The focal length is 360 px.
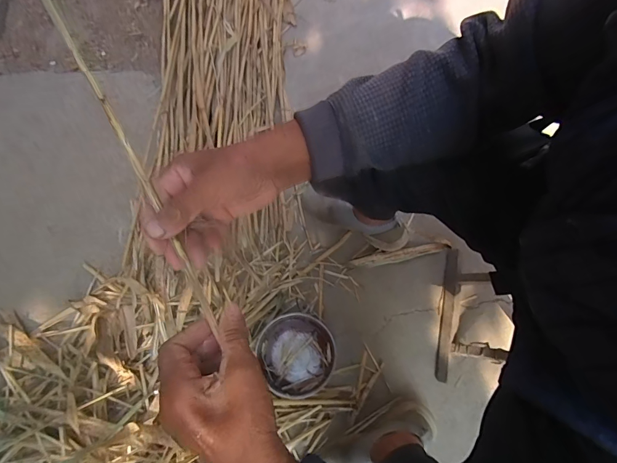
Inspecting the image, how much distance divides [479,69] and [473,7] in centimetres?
106.9

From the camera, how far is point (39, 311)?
78.7cm

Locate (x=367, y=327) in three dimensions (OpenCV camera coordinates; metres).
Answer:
(0.136, 0.221, 0.822)

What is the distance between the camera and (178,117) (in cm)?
92.5

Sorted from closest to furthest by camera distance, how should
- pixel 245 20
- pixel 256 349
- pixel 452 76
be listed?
pixel 452 76
pixel 256 349
pixel 245 20

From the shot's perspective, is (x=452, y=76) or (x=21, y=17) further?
(x=21, y=17)

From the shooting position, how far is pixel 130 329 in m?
0.751

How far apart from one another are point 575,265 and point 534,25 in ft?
0.589

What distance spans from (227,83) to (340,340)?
68.3 cm

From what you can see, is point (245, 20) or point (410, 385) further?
point (245, 20)

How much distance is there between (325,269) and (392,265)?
161mm

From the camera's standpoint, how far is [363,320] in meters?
0.826

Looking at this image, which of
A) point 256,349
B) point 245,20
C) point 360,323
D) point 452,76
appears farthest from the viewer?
point 245,20

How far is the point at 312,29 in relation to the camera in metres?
1.118

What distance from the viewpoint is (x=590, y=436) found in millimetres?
328

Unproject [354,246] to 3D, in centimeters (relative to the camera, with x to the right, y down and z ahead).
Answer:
(11.0, 3.6, 86.1)

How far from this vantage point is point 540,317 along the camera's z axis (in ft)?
0.976

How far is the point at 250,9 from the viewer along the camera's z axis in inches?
41.12

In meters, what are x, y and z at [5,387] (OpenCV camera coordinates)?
(-0.589, 0.303, 0.697)

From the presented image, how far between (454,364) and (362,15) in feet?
3.465

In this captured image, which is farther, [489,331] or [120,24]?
[120,24]

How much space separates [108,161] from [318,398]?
0.792 m

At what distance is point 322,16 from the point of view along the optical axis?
3.747 ft
